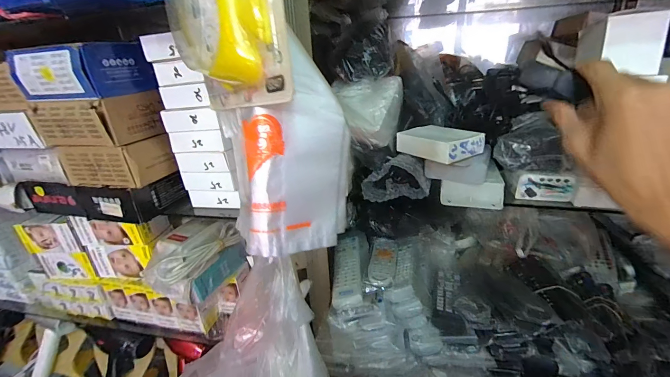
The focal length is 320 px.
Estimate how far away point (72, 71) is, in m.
0.386
